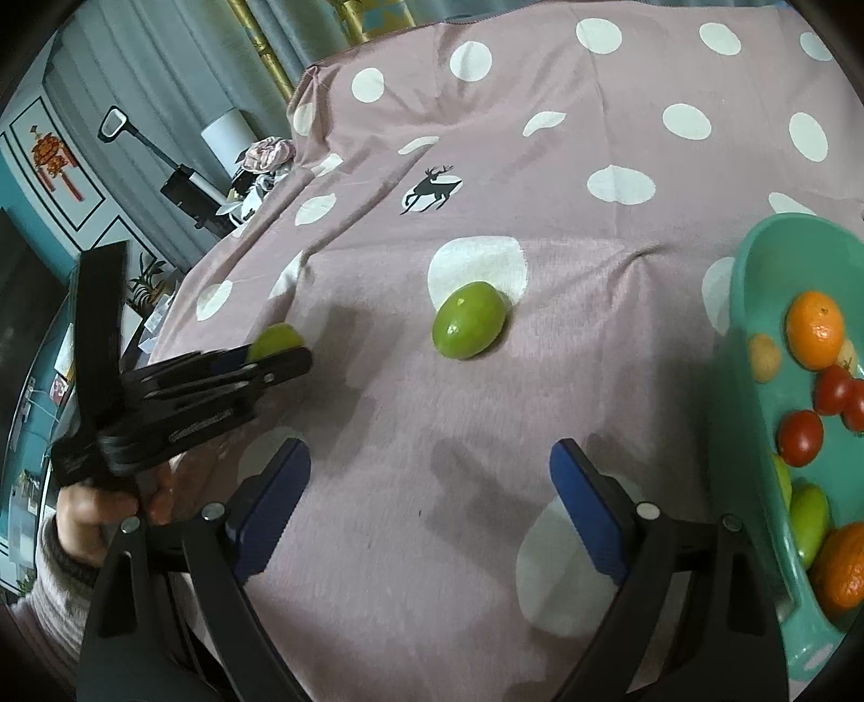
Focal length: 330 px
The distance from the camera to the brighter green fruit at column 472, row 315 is 0.18 metres.
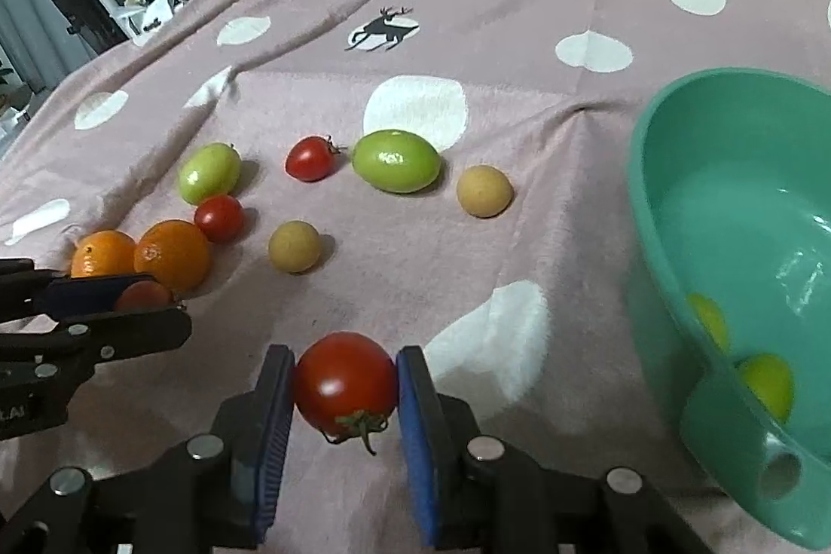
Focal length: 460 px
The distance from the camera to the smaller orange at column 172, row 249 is 0.23 metres.
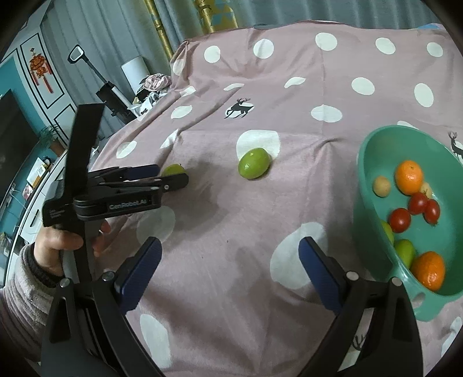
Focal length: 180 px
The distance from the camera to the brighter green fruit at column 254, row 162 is 0.23 metres.
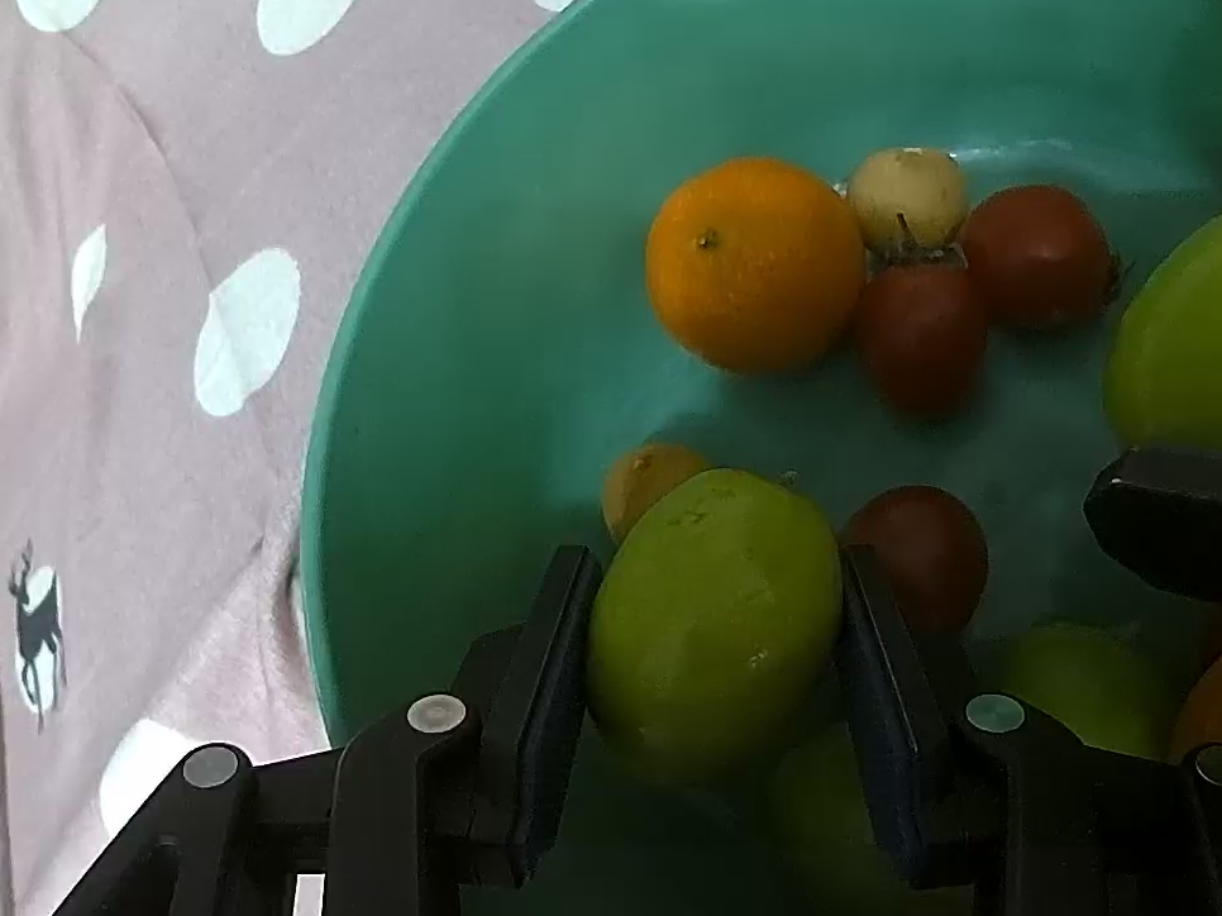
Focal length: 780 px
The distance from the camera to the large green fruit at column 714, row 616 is 0.09 metres.
